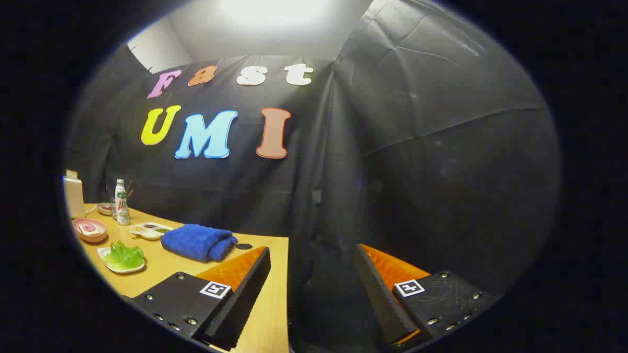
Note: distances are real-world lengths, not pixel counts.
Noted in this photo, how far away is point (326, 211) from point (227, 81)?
0.792 m

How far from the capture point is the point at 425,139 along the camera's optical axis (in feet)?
1.558

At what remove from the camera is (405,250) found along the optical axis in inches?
18.19

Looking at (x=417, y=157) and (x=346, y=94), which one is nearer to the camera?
(x=417, y=157)

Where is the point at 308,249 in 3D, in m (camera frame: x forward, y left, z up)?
(0.655, 0.025, -0.350)

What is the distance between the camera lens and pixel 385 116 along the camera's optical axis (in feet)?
1.858

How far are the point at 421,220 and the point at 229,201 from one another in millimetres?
710

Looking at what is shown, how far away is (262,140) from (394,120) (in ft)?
1.674

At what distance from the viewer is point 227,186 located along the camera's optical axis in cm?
62.6

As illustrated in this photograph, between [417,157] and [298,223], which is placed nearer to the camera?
[417,157]

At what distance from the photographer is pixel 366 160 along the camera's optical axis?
62.4 centimetres

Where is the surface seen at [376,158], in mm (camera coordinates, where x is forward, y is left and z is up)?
(591, -227, 77)

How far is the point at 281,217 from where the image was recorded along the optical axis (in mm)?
652

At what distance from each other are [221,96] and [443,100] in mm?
882

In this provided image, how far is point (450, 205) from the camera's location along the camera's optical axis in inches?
15.48

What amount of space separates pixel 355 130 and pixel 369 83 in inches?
9.15

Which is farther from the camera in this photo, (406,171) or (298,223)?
(298,223)

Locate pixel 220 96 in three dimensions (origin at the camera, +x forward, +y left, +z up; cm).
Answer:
(59.0, 40.7, 40.6)

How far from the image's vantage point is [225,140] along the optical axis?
0.616 m

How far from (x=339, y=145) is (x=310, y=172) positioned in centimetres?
16.7

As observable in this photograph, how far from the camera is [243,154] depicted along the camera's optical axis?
2.073ft
